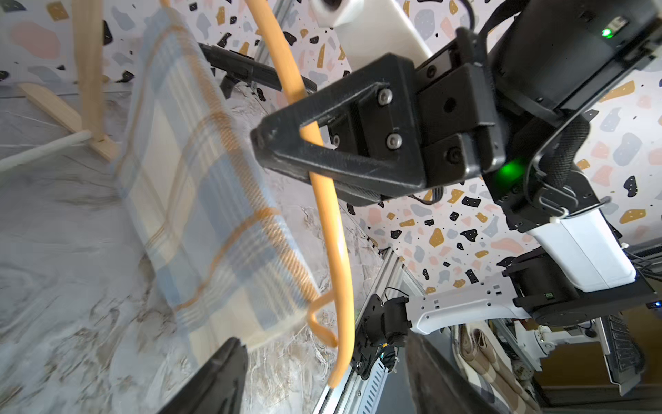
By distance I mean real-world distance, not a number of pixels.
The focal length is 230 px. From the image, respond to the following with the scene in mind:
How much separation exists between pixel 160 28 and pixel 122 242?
0.949 ft

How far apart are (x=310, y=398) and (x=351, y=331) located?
39.9 centimetres

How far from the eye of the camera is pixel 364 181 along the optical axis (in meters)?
0.108

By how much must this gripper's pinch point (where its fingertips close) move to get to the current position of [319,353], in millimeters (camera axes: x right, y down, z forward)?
(-17, 220, 390)

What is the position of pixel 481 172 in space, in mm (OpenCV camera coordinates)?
(72, -19, 108)

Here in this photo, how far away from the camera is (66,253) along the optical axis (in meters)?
0.312

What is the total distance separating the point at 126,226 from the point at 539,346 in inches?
60.12

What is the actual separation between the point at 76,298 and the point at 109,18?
1.468 ft

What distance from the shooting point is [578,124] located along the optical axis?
0.154 meters

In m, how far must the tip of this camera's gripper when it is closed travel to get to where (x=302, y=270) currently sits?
0.076

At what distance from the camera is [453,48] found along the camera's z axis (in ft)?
0.370

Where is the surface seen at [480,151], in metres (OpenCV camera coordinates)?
(0.072, -0.028, 0.109)

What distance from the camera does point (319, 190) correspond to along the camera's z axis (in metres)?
0.106

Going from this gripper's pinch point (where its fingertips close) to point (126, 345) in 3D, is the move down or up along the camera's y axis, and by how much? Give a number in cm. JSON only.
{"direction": "down", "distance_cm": 11.0}

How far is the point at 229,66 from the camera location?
41.6cm

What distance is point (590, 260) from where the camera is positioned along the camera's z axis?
0.254m

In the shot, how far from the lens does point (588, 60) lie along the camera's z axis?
0.402ft

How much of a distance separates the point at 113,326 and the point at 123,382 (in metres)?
0.066

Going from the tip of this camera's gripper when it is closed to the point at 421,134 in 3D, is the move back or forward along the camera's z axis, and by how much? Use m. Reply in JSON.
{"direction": "forward", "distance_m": 0.023}

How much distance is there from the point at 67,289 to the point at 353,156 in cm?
41.2

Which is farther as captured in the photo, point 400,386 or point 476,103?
point 400,386

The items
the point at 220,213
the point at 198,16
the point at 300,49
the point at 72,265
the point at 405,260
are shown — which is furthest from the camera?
the point at 405,260

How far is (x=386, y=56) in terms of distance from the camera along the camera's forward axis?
112 mm

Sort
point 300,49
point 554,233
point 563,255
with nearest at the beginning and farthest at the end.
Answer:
point 554,233
point 563,255
point 300,49

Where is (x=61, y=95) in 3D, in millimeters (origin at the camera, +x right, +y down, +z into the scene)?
(-473, -201, 414)

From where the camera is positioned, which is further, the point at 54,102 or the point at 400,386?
the point at 400,386
